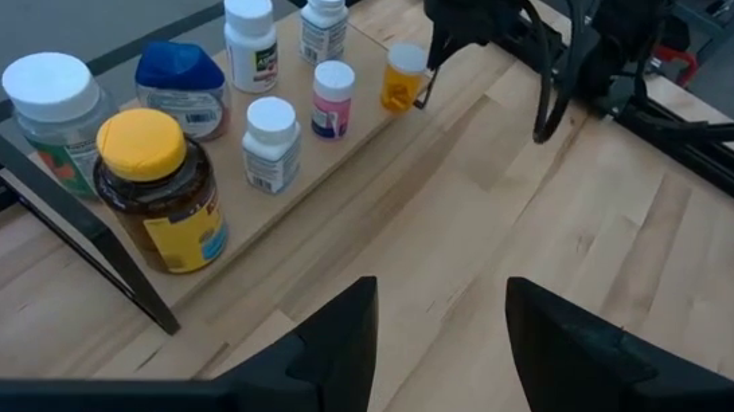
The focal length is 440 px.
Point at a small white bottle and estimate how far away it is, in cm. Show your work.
Pixel: (249, 26)
Edge pixels: (225, 43), (276, 37)
Size in pixels = √((276 − 225)² + (43 − 37)²) = 51 px
Actual size ≈ 5.0 cm
Depth = focal length × actual size ÷ size in pixels = 440 × 5.0 ÷ 51 = 43.1 cm
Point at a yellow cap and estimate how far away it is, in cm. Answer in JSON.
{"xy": [139, 138], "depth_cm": 26.3}
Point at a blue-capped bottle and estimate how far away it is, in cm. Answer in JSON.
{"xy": [180, 79], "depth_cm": 36.2}
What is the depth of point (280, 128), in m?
0.357
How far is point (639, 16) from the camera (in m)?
0.572
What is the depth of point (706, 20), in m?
2.280
